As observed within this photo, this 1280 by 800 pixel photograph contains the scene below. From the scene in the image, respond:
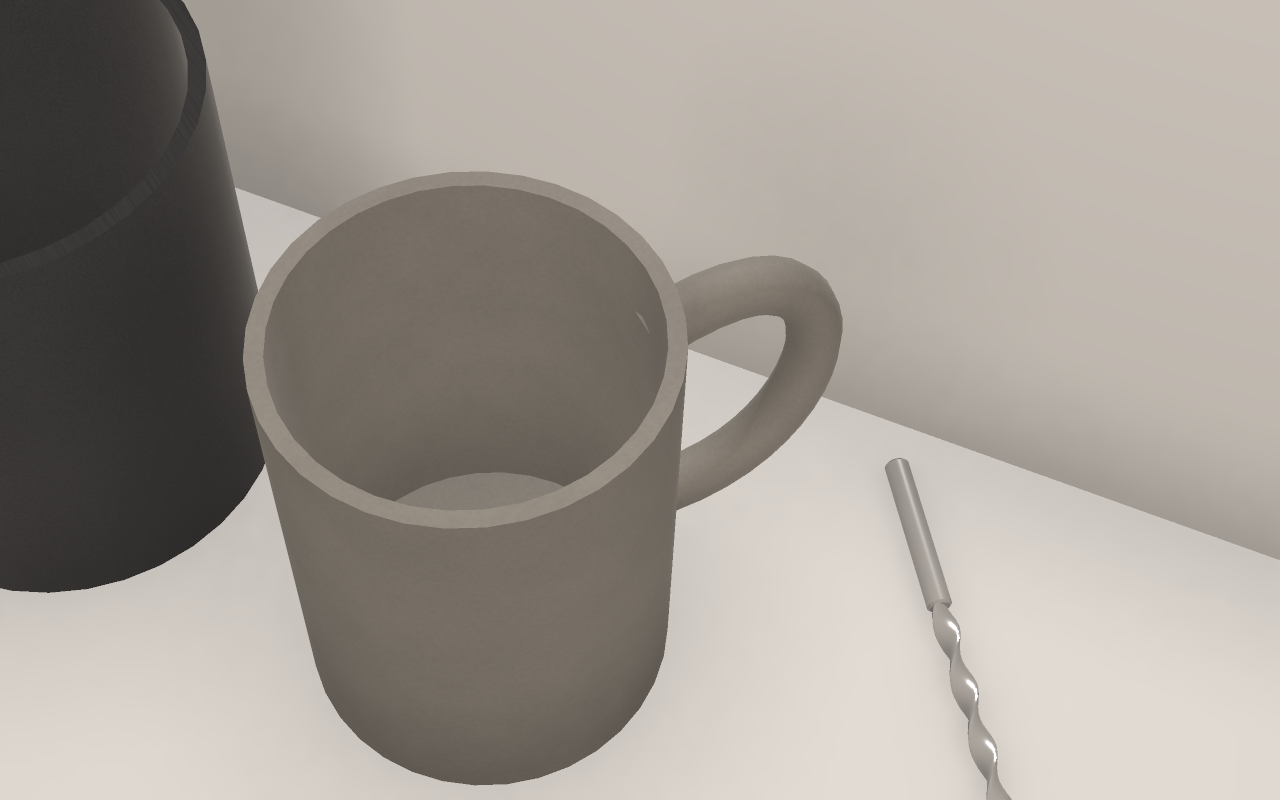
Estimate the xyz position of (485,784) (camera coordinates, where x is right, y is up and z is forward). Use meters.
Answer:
(-0.028, -0.069, 0.347)

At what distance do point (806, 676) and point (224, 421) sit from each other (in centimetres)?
11.8

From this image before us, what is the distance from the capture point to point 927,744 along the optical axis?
353mm

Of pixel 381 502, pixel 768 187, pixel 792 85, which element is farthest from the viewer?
pixel 768 187

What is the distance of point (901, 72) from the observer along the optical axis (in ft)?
1.043

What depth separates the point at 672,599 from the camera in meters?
0.369

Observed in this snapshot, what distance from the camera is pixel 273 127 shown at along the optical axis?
0.402 metres

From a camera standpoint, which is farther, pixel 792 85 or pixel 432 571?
pixel 792 85

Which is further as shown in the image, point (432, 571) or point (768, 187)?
point (768, 187)

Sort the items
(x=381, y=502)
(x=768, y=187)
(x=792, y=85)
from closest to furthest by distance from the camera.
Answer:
(x=381, y=502)
(x=792, y=85)
(x=768, y=187)

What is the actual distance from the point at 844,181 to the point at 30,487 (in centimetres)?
15.2

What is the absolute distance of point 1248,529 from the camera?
0.374 m

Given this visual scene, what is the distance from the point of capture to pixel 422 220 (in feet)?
1.033

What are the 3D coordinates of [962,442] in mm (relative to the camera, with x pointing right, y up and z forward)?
(65, -9, 389)

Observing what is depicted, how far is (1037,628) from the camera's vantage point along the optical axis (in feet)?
1.205

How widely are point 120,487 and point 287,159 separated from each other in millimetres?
93

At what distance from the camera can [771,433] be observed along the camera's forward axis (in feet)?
1.162

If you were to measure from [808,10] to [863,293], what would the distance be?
0.223 feet

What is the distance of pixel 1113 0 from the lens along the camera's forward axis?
289 millimetres

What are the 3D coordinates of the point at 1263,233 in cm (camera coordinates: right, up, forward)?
(10.1, 2.7, 31.3)

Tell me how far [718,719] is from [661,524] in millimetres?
60

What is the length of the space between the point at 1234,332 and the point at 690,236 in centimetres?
10.3

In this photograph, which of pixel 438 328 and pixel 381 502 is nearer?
pixel 381 502
